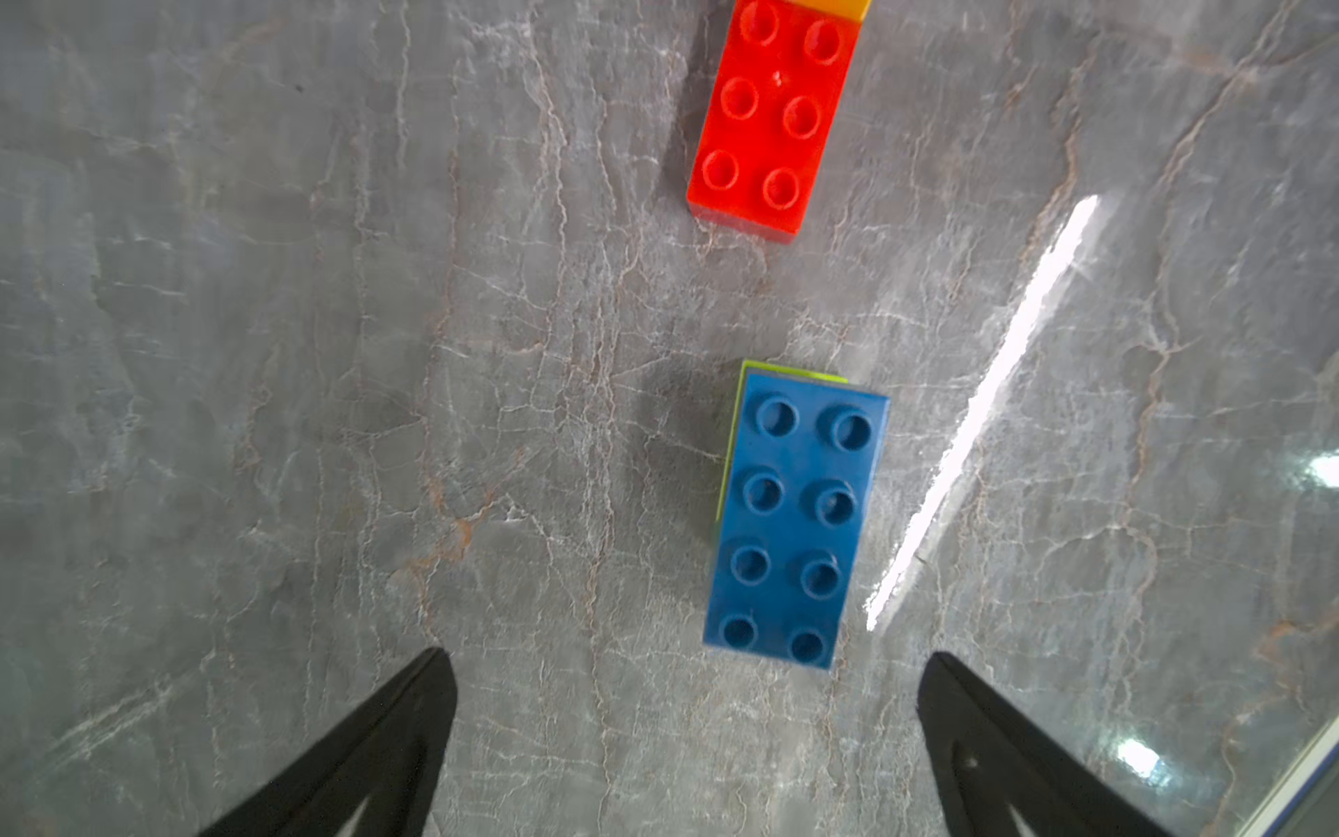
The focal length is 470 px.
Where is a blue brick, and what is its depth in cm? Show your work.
Location: (797, 486)
Endpoints: (761, 654), (820, 382)
Size in the image = sqrt((820 - 761)^2 + (654 - 382)^2) = 278 px
Physical size ≈ 6.1 cm
Distance = focal length * physical size / size in the image = 470 * 6.1 / 278 = 10.3 cm
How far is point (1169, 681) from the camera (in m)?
0.15
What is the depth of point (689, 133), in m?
0.13
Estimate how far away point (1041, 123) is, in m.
0.13
